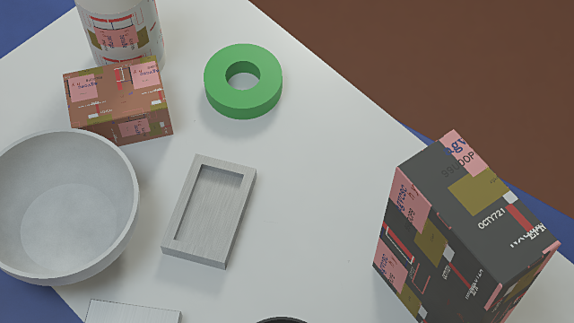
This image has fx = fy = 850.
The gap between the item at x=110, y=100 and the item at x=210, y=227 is 3.6cm.
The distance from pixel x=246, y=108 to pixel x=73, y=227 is 18.1cm.
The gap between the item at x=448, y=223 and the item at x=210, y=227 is 11.5cm.
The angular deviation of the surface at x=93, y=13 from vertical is 0 deg.
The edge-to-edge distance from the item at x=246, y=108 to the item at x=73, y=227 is 10.5cm.
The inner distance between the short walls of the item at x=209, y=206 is 7.3cm.
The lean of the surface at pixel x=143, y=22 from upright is 0 deg.
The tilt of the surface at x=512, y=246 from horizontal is 0 deg.
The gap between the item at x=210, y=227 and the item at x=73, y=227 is 2.5cm.
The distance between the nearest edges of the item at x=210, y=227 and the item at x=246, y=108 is 5.2cm.
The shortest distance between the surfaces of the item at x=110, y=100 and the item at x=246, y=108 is 3.7cm.
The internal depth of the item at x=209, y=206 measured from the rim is 0.8cm.
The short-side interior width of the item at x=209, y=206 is 3.8cm.
